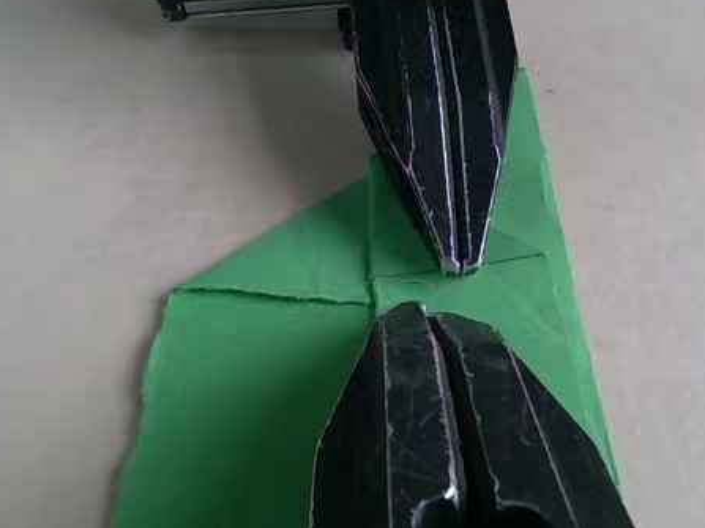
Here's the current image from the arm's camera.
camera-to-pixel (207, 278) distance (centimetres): 11.3
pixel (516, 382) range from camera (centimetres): 7.2
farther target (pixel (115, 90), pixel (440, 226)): pixel (115, 90)
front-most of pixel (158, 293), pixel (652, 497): pixel (652, 497)
